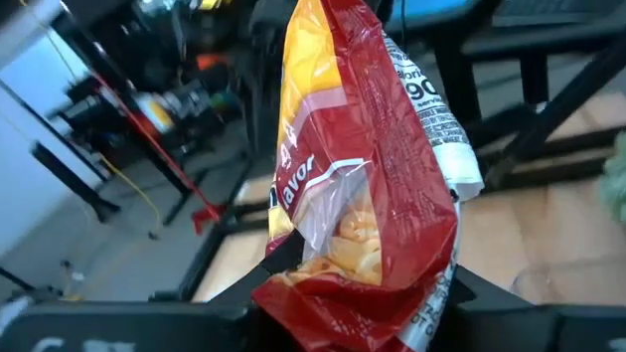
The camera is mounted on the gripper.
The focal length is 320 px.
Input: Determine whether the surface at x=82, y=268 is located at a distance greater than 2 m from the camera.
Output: Yes.
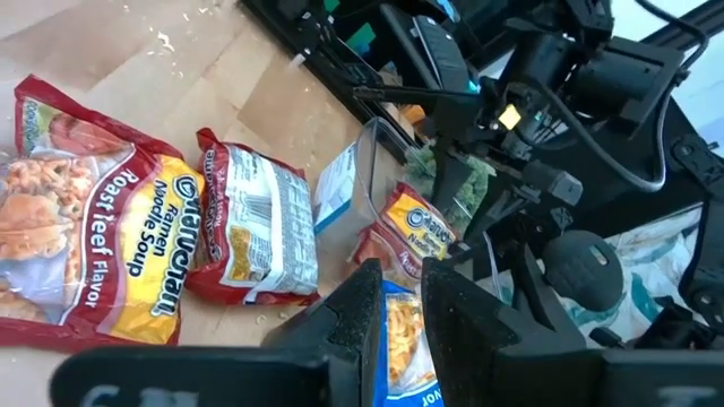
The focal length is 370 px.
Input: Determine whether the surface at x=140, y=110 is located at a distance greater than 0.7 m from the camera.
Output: No.
